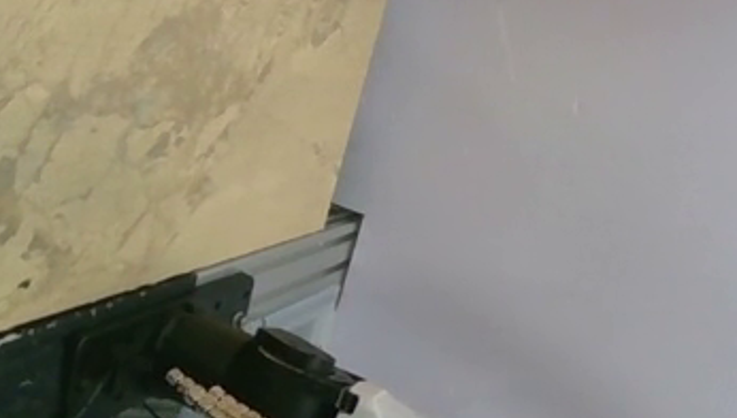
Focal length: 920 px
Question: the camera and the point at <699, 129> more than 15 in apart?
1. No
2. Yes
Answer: 2

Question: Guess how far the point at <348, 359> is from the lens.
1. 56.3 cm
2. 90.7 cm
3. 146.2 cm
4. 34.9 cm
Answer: 2

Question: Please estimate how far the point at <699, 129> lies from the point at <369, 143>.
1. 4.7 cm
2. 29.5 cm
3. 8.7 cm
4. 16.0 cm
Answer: 2

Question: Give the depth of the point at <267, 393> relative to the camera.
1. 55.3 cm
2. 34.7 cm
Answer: 1

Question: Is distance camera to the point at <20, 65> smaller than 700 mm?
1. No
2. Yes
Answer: 2

